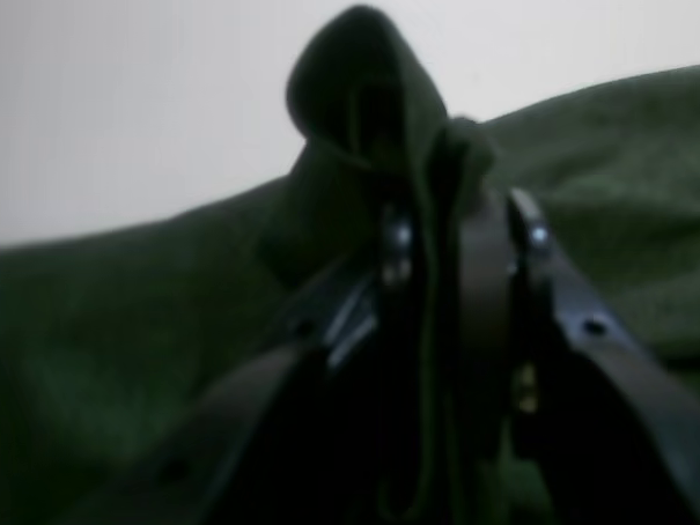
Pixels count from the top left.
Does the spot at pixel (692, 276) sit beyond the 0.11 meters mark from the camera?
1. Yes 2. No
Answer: 1
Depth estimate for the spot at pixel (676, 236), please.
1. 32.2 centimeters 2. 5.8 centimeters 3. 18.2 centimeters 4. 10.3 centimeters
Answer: 3
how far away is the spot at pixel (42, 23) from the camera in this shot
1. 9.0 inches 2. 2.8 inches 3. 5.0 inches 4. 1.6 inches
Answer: 1
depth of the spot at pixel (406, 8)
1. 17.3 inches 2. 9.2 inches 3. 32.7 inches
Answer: 2
